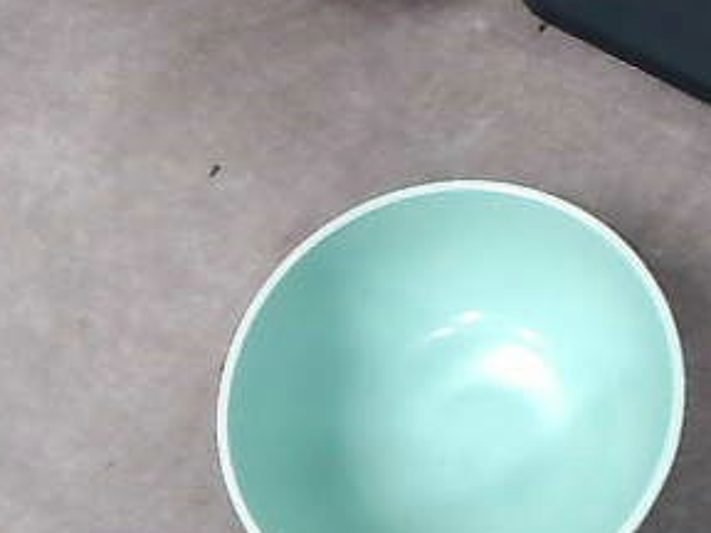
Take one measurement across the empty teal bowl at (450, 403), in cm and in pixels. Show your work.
Actual size: about 11.6 cm
Opposite edges: (223, 380), (680, 431)
Apparent size = sqrt((680 - 223)^2 + (431 - 380)^2) = 460 px
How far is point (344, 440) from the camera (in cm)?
32.6
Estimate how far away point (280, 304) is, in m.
0.304
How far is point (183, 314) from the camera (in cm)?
38.1
